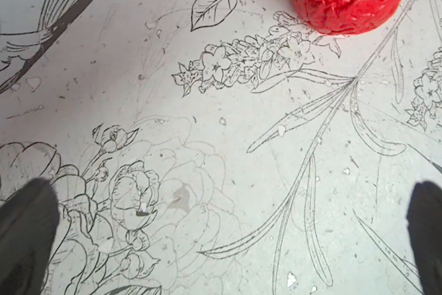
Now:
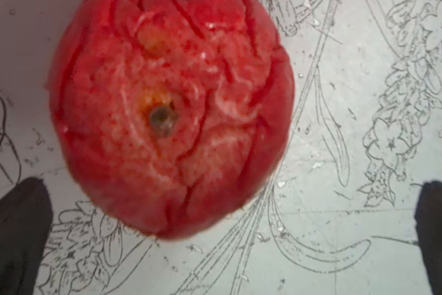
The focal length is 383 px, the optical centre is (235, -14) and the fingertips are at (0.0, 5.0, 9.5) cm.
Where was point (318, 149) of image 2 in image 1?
[387, 73]
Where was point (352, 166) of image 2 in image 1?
[405, 94]
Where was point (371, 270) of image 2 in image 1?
[403, 167]
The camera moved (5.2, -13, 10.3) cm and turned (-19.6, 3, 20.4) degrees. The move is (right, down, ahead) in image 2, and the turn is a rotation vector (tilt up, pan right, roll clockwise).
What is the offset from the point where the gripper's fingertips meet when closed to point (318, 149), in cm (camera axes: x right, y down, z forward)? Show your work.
Same point in image 1: (387, 73)
Lens distortion: small
Corrected for the turn = (387, 73) rotated by (19.6, -3, -20.4) degrees = (362, -111)
Parallax in y = -111 - 149 = -260 px
Pixels from centre = -111 - (-14) = -97 px
Depth = (focal length * move down - pixels from centre * move ahead) / parallax = (383 * (-13) - (-97) * 10.3) / (-260) = (-4979 - (-999.1)) / (-260) = -3979.9 / (-260) = 15.3 cm
Right of the camera ~ 3.3 cm
Down from the camera ~ 6.1 cm
From the fingertips = (right, down, depth) - fingertips = (3.3, 6.1, 15.3) - (0.0, 5.0, 9.5) = (3.3, 1.1, 5.8) cm
If I closed now, would that point be between the fingertips? no
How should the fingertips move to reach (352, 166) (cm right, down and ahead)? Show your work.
Same point in image 1: (405, 94)
Lens distortion: small
Corrected for the turn = (405, 94) rotated by (19.6, -3, -20.4) degrees = (383, -98)
Parallax in y = -98 - 166 = -264 px
Pixels from centre = -98 - (-14) = -84 px
Depth = (focal length * move down - pixels from centre * move ahead) / parallax = (383 * (-13) - (-84) * 10.3) / (-264) = (-4979 - (-865.2)) / (-264) = -4113.8 / (-264) = 15.6 cm
Right of the camera ~ 4.8 cm
Down from the camera ~ 6.9 cm
From the fingertips = (right, down, depth) - fingertips = (4.8, 6.9, 15.6) - (0.0, 5.0, 9.5) = (4.8, 1.9, 6.1) cm
If I closed now, would that point be between the fingertips? no
